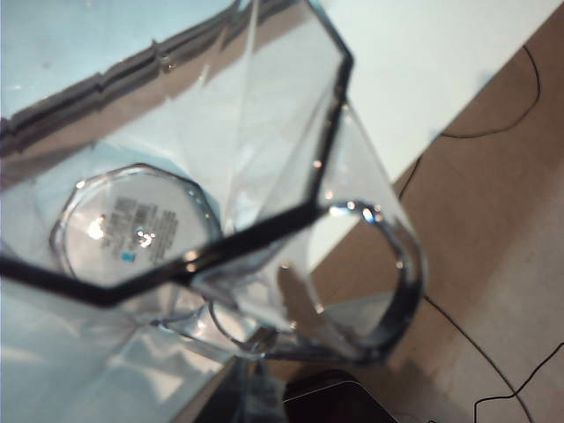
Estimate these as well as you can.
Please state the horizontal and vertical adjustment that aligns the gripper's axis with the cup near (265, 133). 0.3 centimeters left and 2.2 centimeters up
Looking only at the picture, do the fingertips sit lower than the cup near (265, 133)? Yes
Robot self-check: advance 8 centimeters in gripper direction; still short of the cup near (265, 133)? Yes
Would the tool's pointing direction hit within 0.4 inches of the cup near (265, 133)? No
